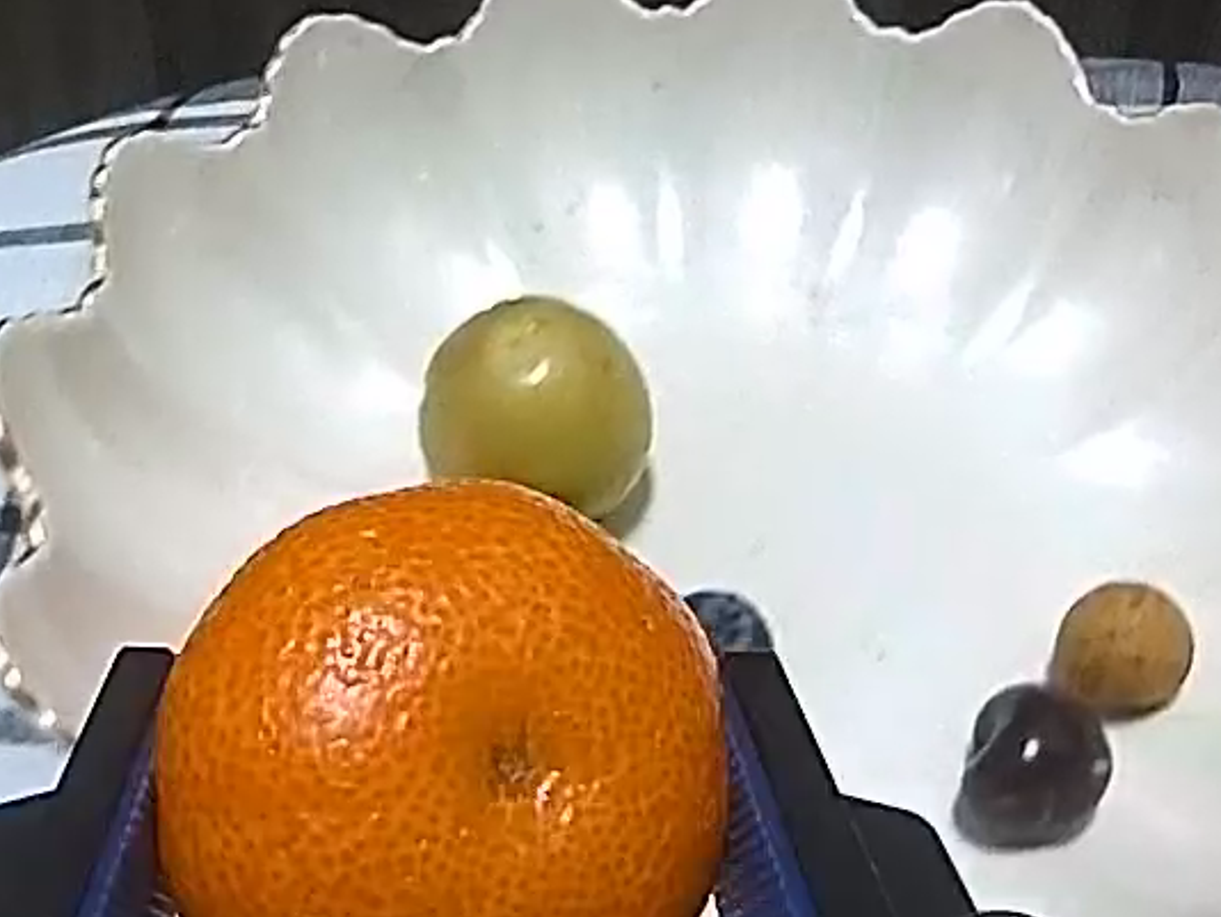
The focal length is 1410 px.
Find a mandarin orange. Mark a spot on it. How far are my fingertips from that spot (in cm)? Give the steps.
Where the fingertips would meet: pixel (437, 695), depth: about 13.1 cm
Mandarin orange: pixel (444, 776), depth: about 8.9 cm
Ahead = object depth - fingertip depth = 8.9 - 13.1 = -4.2 cm
Right of the fingertips: about 0.1 cm
Down from the fingertips: about -0.5 cm
Total distance = sqrt(ahead^2 + right^2 + down^2) = sqrt((-4.2)^2 + 0.1^2 + (-0.5)^2) = 4.2 cm
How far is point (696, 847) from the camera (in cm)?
9.4
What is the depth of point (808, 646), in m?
0.266
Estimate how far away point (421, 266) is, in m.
0.336
